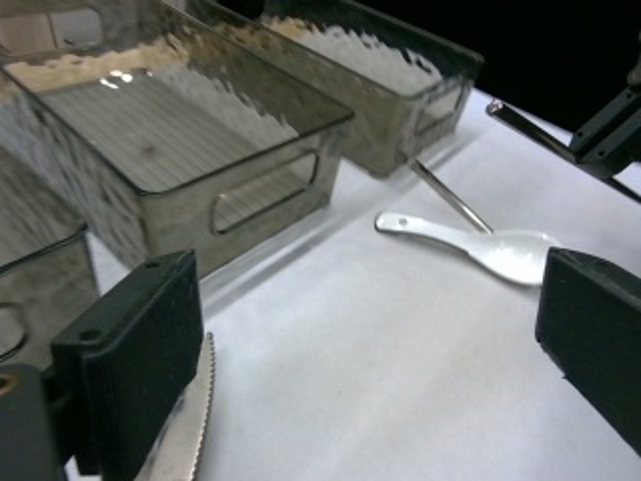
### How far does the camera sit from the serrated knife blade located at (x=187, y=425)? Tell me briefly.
Depth: 7.5 inches.

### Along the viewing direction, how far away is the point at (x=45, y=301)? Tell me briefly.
Roughly 7.0 inches.

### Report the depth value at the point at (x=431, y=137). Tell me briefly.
15.9 inches.

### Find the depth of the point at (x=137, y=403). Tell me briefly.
Around 2.8 inches.

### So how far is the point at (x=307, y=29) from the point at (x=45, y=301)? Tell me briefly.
About 17.9 inches.

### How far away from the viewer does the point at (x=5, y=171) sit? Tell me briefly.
About 8.5 inches.

